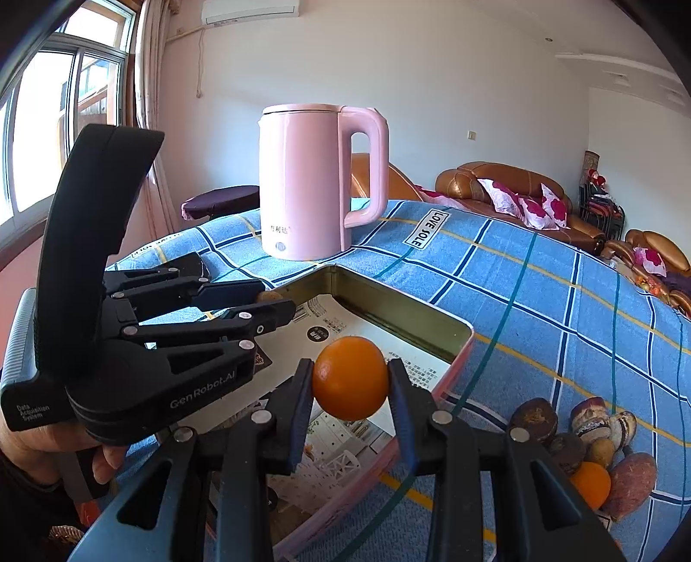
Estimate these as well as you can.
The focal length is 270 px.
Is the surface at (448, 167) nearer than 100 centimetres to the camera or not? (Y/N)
N

